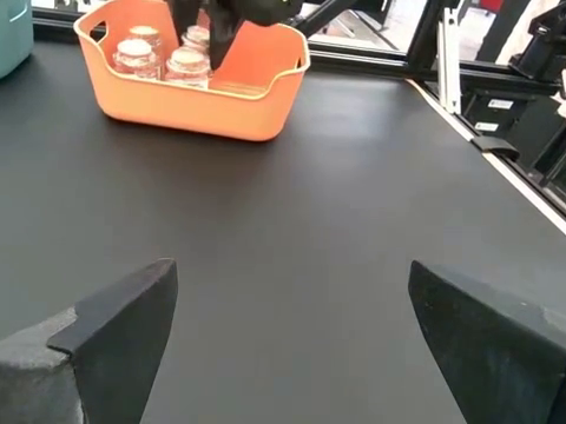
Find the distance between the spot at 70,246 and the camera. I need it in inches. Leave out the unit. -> 9.4
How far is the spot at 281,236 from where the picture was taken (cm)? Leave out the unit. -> 28.8
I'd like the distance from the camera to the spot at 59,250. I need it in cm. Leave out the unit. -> 23.4
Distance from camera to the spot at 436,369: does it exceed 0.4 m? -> no
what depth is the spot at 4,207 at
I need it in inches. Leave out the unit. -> 9.9
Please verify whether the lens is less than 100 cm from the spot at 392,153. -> yes
